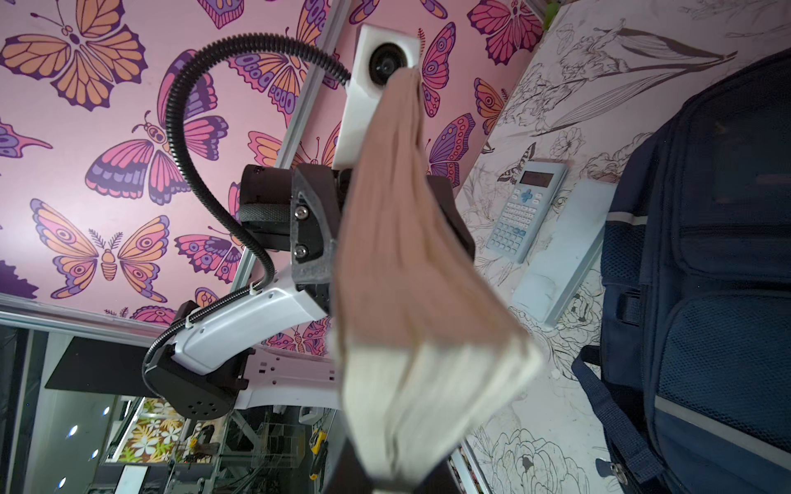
### Hey, how wide's the calculator (cm)?
7.2

### Give me the depth of the calculator. Answer in cm.
47.1

### Guess how far the pale blue case is from the lens. Answer in cm.
38.5

